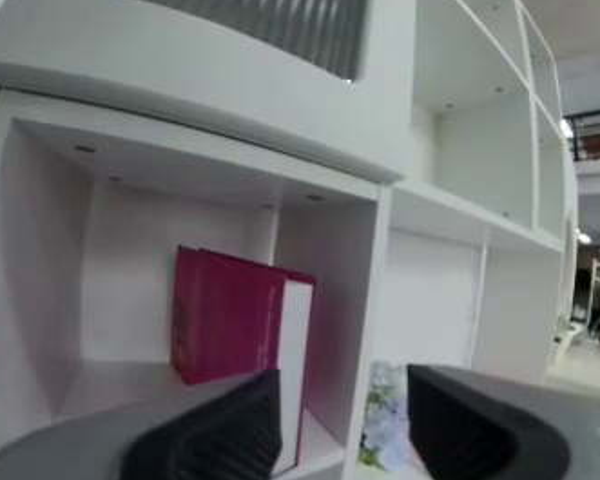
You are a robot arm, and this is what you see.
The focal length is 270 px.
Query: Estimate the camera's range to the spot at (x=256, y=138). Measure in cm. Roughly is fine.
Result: Maybe 17 cm.
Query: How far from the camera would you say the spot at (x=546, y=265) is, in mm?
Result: The depth is 578 mm.
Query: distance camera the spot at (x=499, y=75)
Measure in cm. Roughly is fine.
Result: I'd estimate 40 cm.
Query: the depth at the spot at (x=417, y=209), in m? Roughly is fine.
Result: Somewhere near 0.31 m.
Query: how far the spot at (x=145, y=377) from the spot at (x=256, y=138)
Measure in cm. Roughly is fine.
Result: I get 31 cm.
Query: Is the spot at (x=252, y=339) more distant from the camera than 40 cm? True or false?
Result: false
